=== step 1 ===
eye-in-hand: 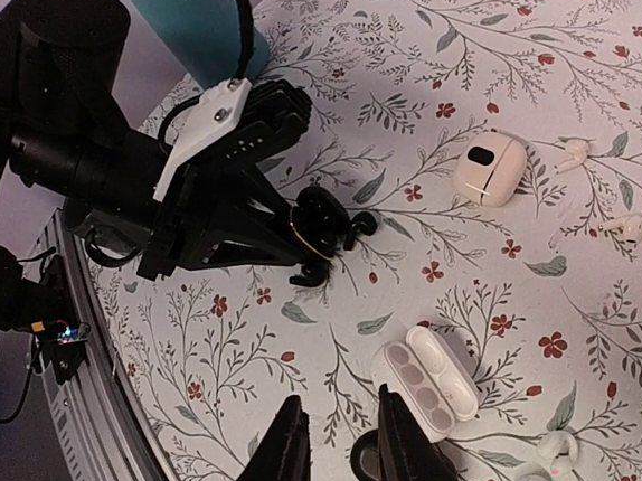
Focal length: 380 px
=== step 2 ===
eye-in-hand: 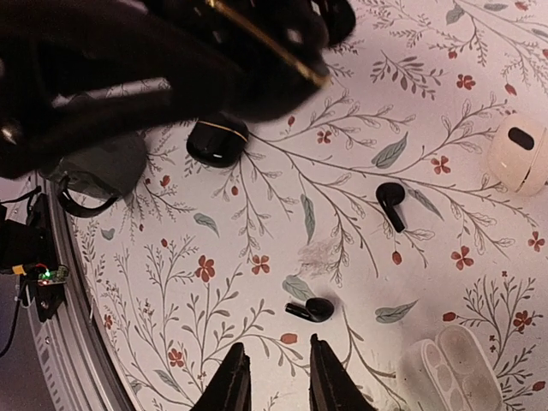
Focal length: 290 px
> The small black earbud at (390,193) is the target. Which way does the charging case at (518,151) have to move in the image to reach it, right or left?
left
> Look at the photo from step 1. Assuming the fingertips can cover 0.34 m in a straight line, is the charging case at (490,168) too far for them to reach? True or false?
false
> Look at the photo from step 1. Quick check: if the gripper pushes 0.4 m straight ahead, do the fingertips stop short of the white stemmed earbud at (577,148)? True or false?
false
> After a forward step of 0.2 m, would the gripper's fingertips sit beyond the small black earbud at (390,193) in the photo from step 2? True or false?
true
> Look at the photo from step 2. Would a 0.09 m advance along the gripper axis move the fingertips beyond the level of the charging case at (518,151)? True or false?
true
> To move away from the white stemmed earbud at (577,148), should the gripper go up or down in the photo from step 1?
down
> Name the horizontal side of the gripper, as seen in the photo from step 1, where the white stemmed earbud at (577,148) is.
right
